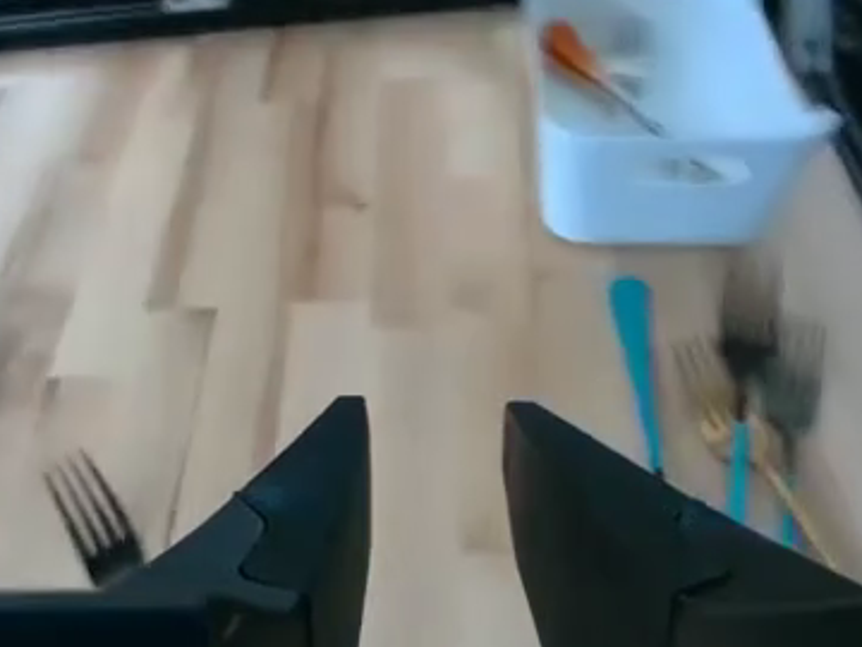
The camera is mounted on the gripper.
alignment move for the fork seen at (99, 525)? A rough figure will do.

14 cm left; 17 cm down

The teal handle seen at (630, 291) — left of the gripper or not? Return a boolean.

false

How far should the end effector advance along its axis to be level with the fork seen at (99, 525)? A rough figure will do.

21 cm

Determine the axial distance between the fingertips and the teal handle seen at (630, 291). A rough figure will do.

29 cm

